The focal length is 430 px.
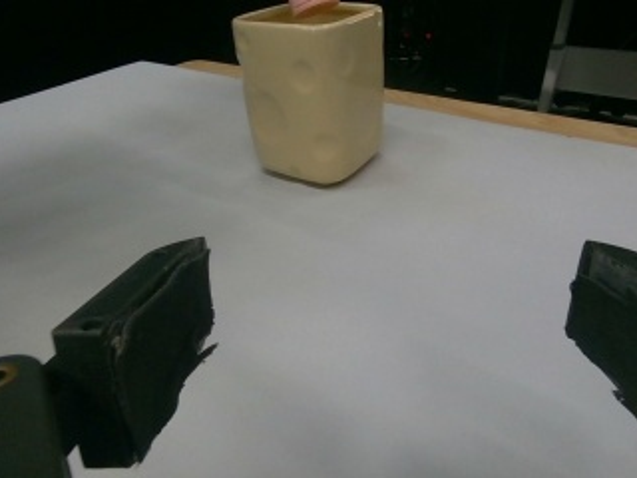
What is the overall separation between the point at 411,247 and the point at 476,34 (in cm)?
166.6

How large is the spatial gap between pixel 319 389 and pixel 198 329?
0.358ft

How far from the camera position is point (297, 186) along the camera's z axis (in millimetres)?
325

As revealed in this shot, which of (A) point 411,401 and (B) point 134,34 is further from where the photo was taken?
(B) point 134,34

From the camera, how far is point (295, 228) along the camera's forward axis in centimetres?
28.1

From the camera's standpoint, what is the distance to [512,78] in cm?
162.9

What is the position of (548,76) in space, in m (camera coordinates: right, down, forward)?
(0.808, -0.571, 1.465)

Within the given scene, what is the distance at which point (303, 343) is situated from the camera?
20.5 cm

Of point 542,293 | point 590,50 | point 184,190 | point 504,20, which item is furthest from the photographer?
point 504,20

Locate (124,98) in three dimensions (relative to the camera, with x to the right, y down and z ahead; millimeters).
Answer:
(-228, -166, 524)

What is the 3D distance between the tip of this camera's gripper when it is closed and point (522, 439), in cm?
10.3

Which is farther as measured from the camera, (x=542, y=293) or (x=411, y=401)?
(x=542, y=293)

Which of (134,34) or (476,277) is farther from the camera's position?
(134,34)

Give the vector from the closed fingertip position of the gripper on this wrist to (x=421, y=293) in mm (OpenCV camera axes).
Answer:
(38, 22, 113)

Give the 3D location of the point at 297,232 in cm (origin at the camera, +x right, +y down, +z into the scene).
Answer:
(-1.3, -0.4, 27.8)

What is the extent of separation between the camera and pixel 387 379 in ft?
0.607

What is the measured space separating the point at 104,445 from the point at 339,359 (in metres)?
0.136

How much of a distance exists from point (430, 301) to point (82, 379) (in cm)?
18.0

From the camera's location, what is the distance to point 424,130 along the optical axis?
391 millimetres

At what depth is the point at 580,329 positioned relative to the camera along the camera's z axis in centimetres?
8.5

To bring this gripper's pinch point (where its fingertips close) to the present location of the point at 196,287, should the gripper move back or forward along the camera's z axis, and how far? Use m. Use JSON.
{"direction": "back", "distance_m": 0.023}

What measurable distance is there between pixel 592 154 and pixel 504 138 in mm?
70

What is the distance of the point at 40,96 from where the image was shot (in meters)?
0.557

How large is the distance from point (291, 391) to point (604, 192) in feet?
0.822

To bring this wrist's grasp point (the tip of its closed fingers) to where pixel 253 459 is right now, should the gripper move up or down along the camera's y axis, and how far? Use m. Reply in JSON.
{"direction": "down", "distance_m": 0.076}

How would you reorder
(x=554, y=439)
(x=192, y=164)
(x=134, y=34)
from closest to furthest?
(x=554, y=439), (x=192, y=164), (x=134, y=34)

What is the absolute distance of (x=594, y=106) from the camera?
1621 mm
